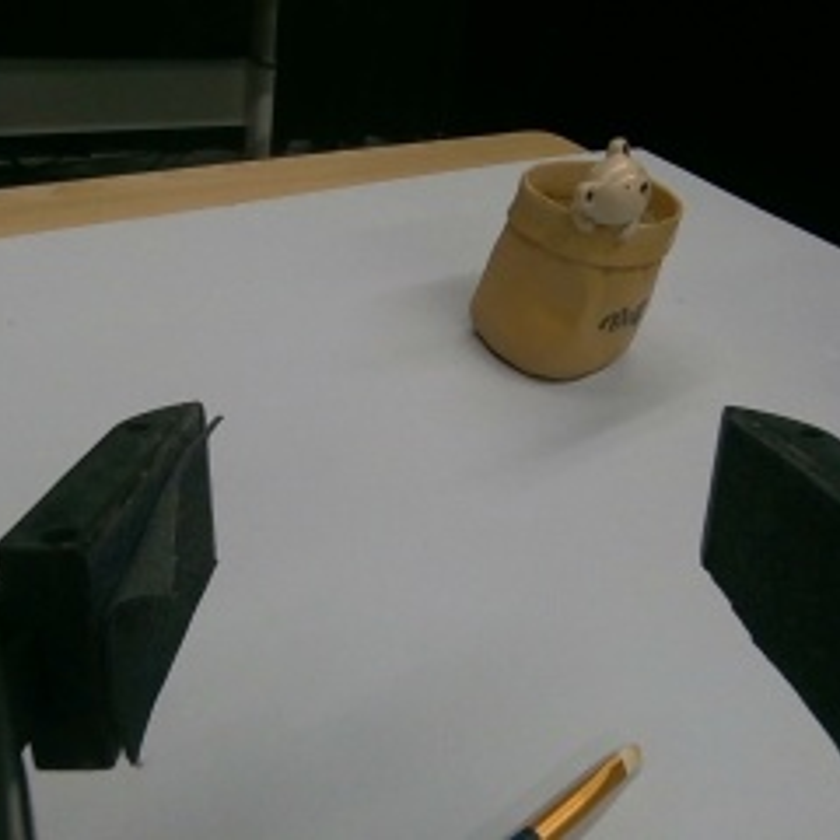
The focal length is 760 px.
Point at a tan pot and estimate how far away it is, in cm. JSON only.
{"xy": [561, 295], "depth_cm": 32.6}
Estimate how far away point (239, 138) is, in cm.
185.0
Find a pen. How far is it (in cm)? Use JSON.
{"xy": [572, 806], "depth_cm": 19.4}
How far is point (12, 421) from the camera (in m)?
0.276
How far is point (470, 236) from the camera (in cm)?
46.3
